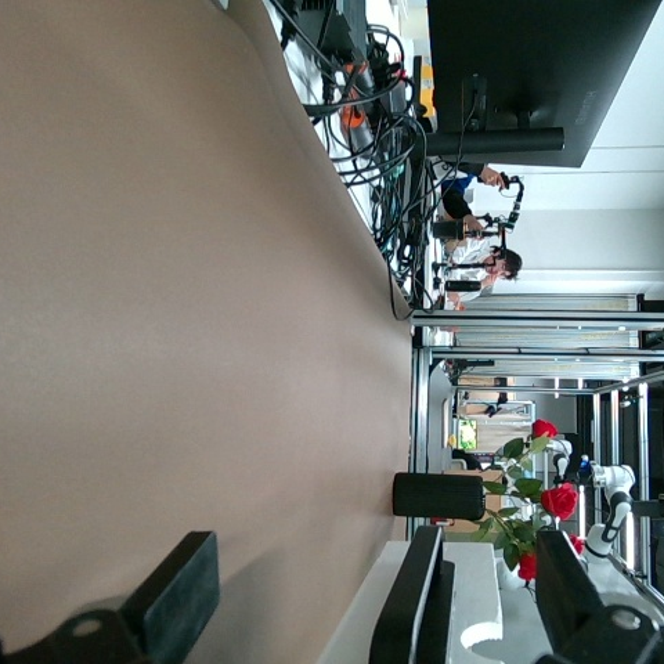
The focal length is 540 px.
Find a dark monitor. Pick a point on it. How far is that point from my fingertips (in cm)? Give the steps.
Where the fingertips would meet: pixel (379, 541), depth: about 16.4 cm
Dark monitor: pixel (516, 62), depth: about 83.3 cm
Ahead = object depth - fingertip depth = 83.3 - 16.4 = 66.9 cm
Right of the fingertips: about 17.3 cm
Down from the fingertips: about -49.3 cm
Total distance = sqrt(ahead^2 + right^2 + down^2) = sqrt(66.9^2 + 17.3^2 + (-49.3)^2) = 84.9 cm
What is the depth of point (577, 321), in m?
1.421
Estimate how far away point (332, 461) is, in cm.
67.8
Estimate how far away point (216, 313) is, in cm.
36.3
